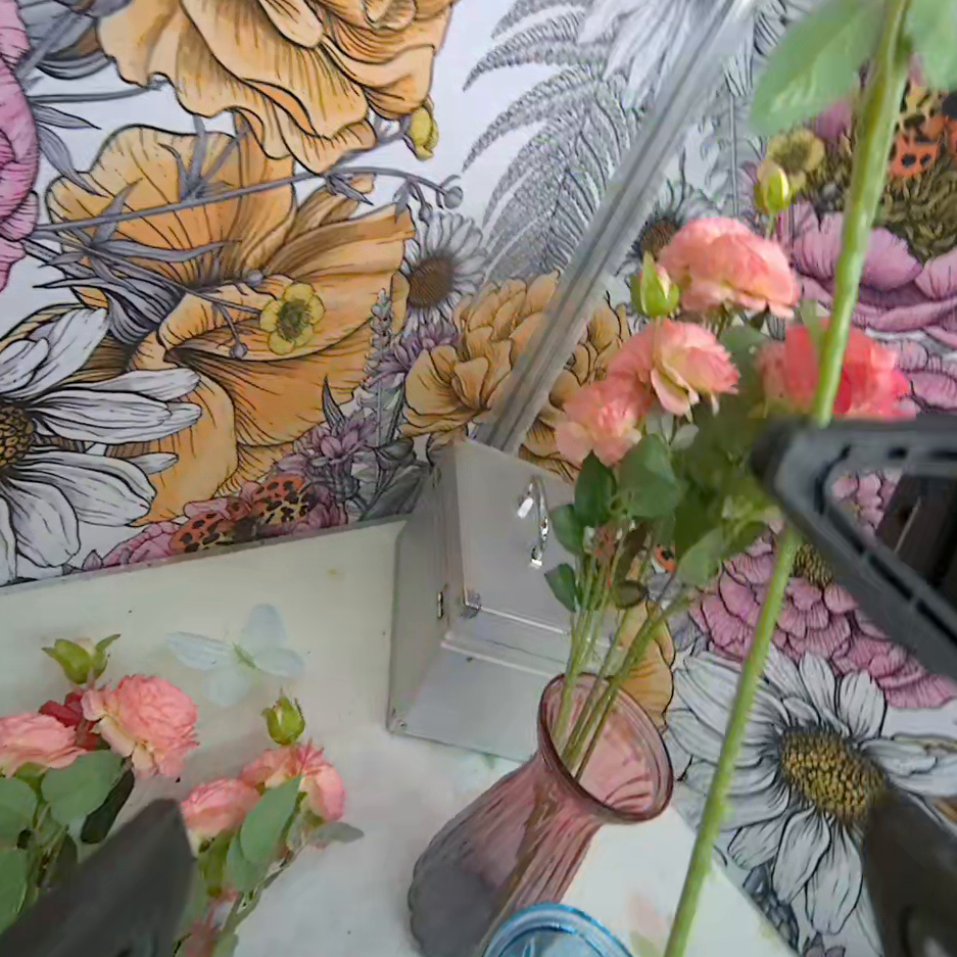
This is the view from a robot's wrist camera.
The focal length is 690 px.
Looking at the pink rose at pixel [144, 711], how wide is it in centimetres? Roughly 6.3cm.
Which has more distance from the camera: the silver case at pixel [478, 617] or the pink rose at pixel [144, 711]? The silver case lies farther out.
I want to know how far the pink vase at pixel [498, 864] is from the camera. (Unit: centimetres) It's 47.4cm away.
